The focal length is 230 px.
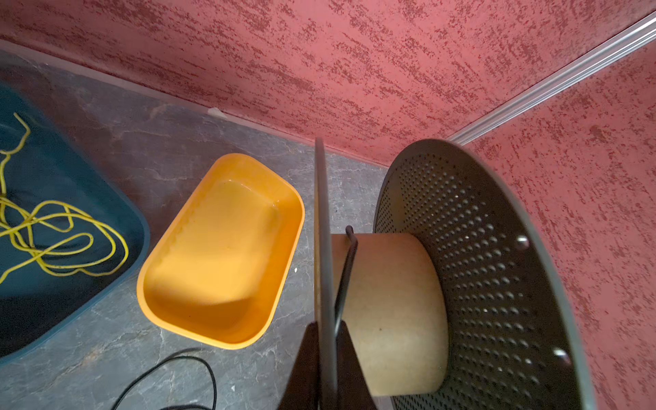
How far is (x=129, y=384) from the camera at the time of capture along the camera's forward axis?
258 mm

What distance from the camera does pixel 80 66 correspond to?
0.337m

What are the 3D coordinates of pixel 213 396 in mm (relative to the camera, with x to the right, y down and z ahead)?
(-145, 234, 299)

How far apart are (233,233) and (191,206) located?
8.8 cm

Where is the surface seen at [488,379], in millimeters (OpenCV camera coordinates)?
(61, 62, 87)

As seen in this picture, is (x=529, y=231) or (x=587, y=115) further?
(x=587, y=115)

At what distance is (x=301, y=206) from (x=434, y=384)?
323 millimetres

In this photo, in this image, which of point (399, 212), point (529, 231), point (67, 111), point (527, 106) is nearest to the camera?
point (529, 231)

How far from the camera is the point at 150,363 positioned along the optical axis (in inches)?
10.77

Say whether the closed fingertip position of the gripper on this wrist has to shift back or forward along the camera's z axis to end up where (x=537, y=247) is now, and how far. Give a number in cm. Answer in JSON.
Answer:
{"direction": "back", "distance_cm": 2.5}

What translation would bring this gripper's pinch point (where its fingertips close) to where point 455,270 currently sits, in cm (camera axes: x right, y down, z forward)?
(6.0, -2.2, 1.0)

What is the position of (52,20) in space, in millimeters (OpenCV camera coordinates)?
(-349, -219, 295)

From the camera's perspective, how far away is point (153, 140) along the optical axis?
1.182ft

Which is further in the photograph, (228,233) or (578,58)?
(578,58)

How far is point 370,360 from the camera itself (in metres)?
0.105

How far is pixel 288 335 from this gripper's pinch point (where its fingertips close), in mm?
336

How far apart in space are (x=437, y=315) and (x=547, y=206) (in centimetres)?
64.7

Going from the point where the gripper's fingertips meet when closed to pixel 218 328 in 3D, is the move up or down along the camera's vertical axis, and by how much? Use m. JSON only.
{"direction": "down", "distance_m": 0.112}

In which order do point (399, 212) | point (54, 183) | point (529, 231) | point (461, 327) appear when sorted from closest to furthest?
point (529, 231), point (461, 327), point (399, 212), point (54, 183)

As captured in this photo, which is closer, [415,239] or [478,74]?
[415,239]

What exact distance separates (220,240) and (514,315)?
1.216 ft

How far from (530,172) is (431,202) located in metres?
0.651

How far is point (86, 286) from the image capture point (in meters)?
0.259

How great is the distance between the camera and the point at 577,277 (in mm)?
500

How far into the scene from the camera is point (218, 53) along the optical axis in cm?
36.4

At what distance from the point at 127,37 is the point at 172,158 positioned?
0.529 feet

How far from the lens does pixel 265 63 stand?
392 mm
